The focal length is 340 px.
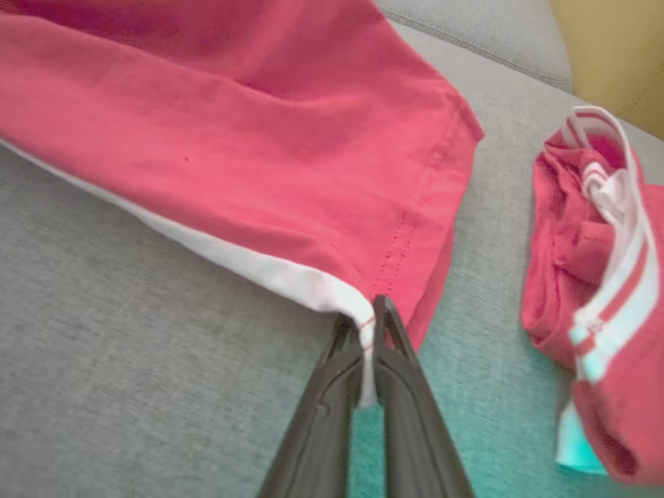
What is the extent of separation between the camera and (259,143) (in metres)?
0.14

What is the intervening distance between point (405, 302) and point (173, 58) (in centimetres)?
13.7

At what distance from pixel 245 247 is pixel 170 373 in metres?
0.04

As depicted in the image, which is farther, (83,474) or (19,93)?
(19,93)

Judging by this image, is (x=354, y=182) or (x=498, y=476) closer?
(x=498, y=476)

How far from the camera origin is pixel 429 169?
13.4 cm

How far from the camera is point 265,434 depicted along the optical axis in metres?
0.10

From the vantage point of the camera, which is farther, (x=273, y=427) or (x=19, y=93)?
(x=19, y=93)

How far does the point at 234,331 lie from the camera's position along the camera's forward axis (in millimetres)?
110

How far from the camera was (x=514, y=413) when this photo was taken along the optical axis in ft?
0.35

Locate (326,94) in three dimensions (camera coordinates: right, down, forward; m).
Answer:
(-0.002, -0.064, 0.149)

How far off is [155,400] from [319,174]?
9.1cm

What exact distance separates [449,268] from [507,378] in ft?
0.15

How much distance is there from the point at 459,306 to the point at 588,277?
0.169ft

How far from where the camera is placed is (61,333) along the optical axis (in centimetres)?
10.4

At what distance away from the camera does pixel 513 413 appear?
0.346ft

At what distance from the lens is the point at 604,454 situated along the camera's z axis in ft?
0.27

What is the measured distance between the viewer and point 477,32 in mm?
471

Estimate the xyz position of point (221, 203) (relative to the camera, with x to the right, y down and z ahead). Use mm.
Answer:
(-35, -14, 114)

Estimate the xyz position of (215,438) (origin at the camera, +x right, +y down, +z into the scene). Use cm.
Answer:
(-3.3, 5.3, 9.5)

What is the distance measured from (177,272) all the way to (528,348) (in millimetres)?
128
